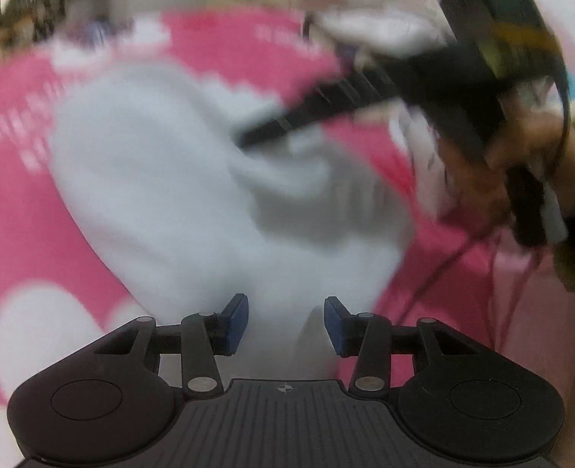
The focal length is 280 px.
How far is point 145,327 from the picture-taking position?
8.4 centimetres

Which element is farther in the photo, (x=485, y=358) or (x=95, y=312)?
(x=95, y=312)

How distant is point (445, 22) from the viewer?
1.274 feet

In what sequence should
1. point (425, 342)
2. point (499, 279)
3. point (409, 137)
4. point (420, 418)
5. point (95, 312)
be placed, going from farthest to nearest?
1. point (409, 137)
2. point (499, 279)
3. point (95, 312)
4. point (425, 342)
5. point (420, 418)

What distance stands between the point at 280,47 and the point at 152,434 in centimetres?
51.4

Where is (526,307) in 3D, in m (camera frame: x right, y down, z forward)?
(0.244, 0.075, 0.204)

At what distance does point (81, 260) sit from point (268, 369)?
13.9 cm

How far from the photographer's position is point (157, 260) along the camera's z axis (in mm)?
160

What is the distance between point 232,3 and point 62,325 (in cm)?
134.5

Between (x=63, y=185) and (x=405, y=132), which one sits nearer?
(x=63, y=185)

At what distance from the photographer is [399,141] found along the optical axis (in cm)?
36.8

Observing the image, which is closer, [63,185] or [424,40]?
[63,185]

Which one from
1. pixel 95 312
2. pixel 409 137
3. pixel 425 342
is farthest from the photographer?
pixel 409 137

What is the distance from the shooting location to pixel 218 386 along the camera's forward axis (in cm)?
6.1

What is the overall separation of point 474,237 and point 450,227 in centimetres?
5.1

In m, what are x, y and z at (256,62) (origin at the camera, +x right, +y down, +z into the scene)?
(-0.044, -0.242, 0.347)

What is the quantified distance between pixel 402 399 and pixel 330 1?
1199 mm

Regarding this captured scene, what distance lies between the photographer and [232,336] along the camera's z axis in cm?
10.0

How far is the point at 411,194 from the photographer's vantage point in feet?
1.005

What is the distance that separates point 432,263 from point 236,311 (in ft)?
0.722

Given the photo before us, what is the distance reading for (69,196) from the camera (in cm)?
15.9

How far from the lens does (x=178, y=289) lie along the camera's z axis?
158mm

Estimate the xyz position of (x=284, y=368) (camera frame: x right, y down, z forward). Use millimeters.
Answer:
(-2, 74, 145)
